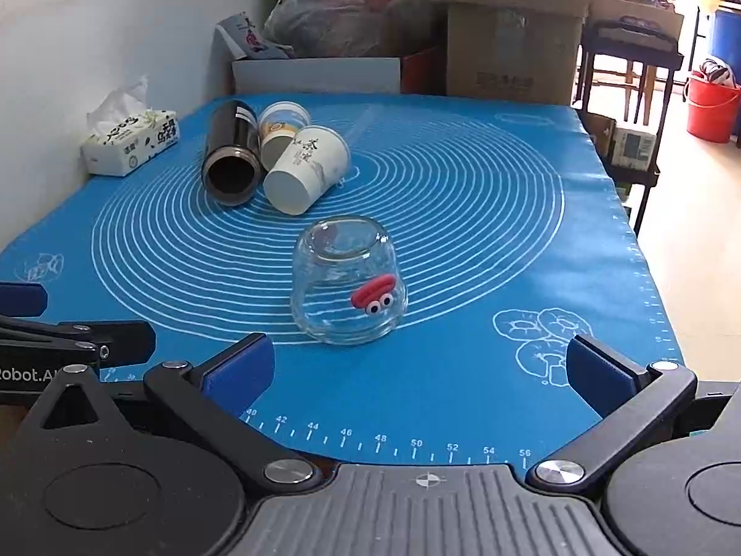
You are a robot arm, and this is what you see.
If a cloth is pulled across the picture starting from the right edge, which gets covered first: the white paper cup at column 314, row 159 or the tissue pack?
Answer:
the white paper cup
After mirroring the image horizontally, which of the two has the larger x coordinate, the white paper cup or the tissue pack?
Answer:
the tissue pack
